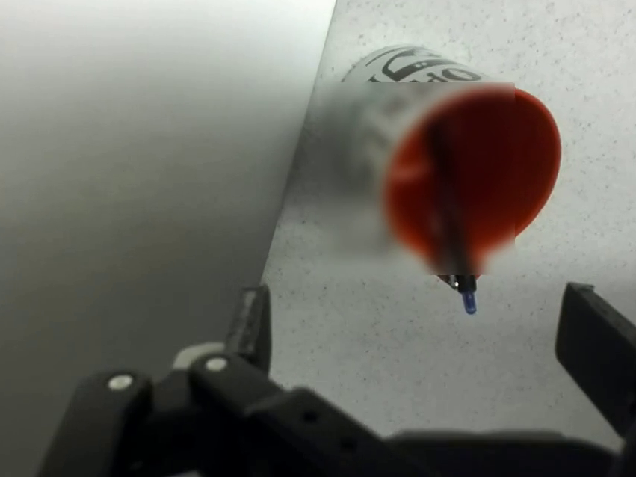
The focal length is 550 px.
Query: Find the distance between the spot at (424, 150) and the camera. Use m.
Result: 0.292 metres
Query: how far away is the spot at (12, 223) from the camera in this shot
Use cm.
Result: 28.8 centimetres
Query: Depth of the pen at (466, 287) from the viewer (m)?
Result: 0.256 metres
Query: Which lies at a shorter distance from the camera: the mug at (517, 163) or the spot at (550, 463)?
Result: the spot at (550, 463)
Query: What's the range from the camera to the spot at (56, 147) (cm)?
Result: 27.5 centimetres
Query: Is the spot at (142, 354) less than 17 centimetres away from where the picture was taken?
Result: no
